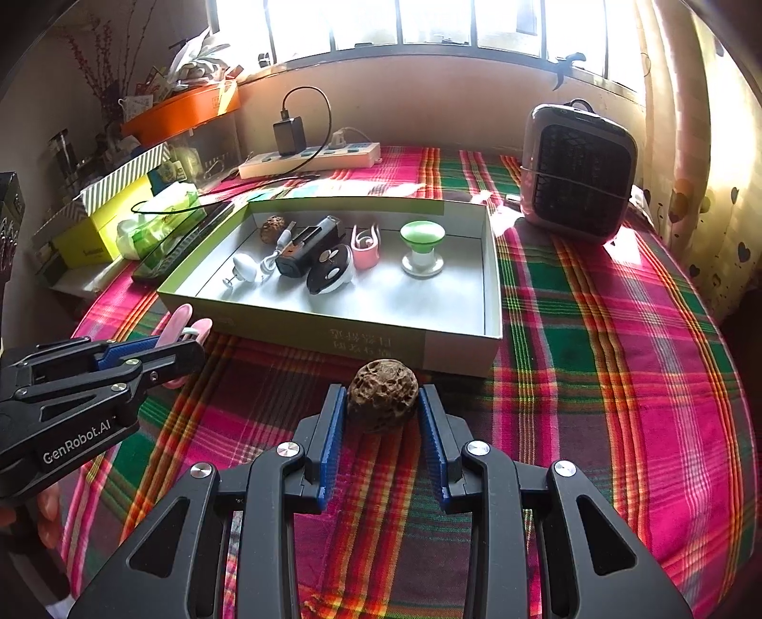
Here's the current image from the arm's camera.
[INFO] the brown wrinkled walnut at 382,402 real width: 2.7 cm
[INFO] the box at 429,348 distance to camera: 14.7 cm
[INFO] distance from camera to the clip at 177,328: 13.5 cm
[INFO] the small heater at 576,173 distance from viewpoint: 19.8 cm
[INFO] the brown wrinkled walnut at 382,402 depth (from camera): 10.3 cm
